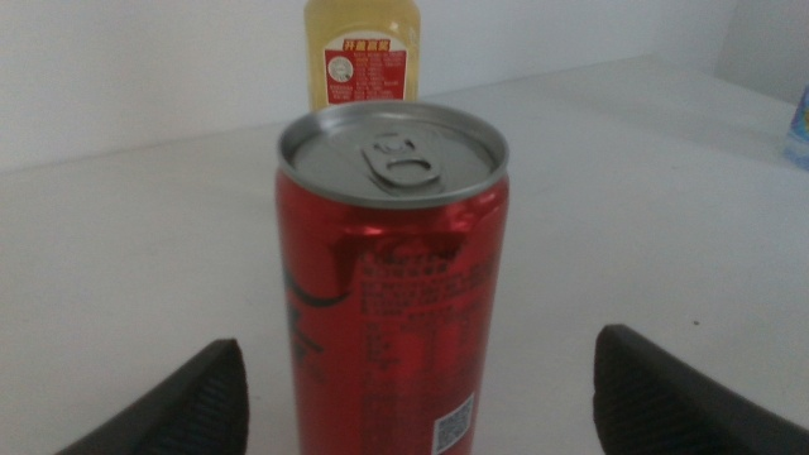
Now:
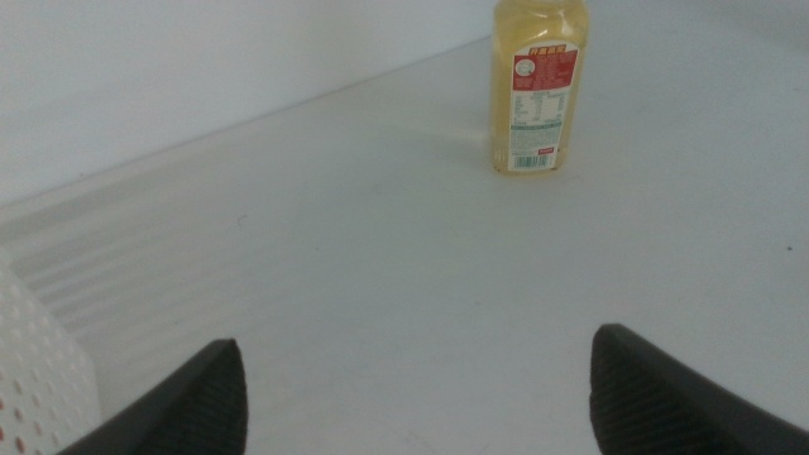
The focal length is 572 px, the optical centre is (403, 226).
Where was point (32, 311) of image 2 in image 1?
out of view
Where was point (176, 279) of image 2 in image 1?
out of view
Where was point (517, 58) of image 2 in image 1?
[329, 55]
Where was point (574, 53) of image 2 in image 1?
[402, 55]
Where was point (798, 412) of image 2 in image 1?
out of view
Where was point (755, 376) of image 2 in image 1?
out of view
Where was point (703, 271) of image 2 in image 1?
[588, 351]
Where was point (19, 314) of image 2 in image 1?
out of view
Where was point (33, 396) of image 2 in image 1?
out of view
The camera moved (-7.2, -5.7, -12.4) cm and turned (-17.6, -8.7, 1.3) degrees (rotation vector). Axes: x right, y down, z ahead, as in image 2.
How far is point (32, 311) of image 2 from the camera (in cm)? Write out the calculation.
In image 1: out of view, so can't triangulate
Depth ~ 32.6 cm
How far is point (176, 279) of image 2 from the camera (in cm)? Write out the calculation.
In image 1: out of view, so can't triangulate
Depth ~ 44.3 cm
